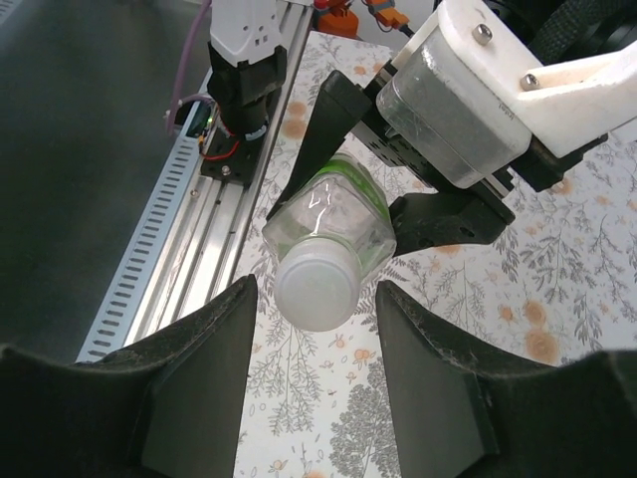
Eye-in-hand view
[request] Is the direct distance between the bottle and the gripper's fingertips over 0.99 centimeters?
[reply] yes
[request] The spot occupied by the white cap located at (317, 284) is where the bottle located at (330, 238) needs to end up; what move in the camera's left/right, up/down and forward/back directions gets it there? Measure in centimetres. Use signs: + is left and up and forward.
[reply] [+0.6, -1.6, -2.0]
